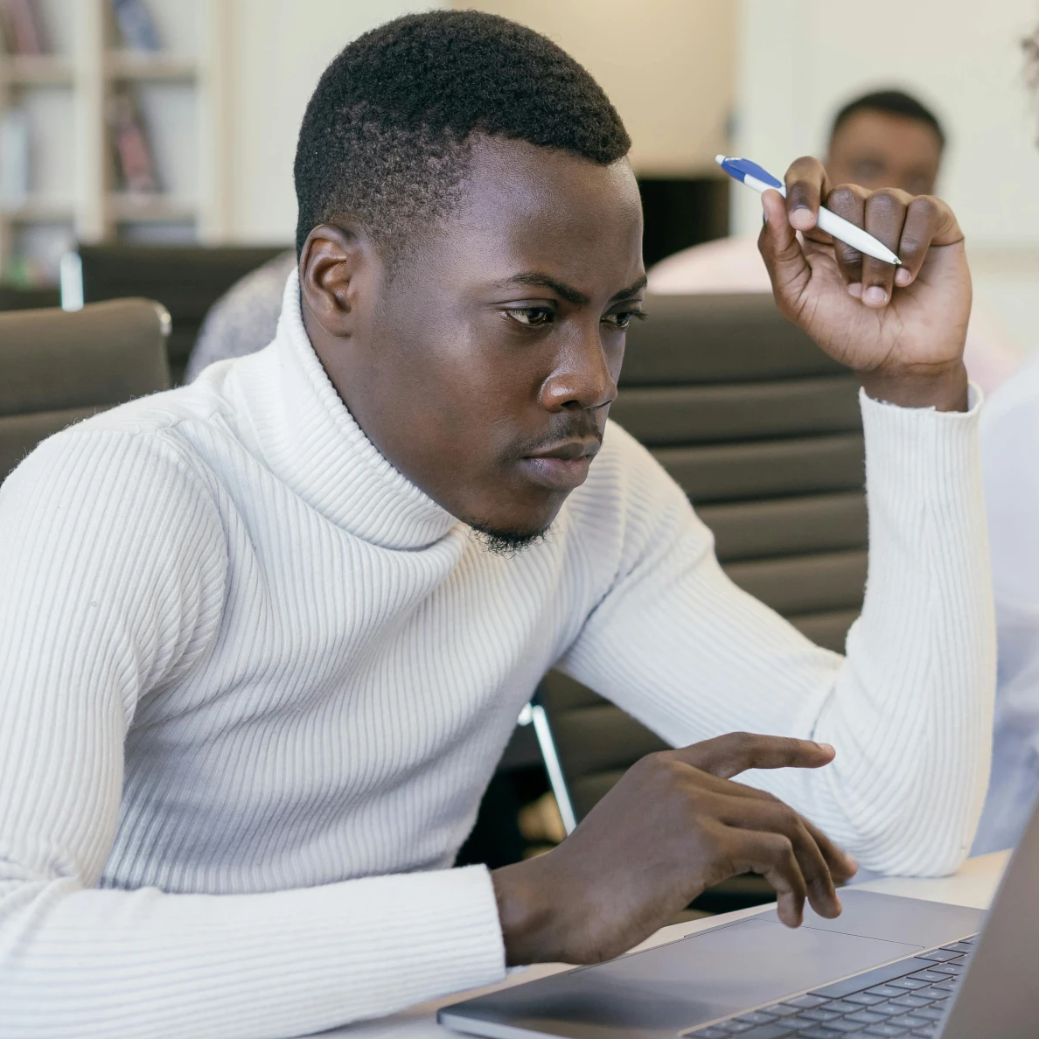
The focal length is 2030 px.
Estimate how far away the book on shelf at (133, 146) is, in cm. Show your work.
Edges: (117, 87), (141, 194)
Physical size ≈ 35.2 cm
Size in the image = √((141 − 117)² + (194 − 87)²) = 110 px
Distance = focal length × physical size / size in the image = 2030 × 35.2 / 110 = 649.6 cm
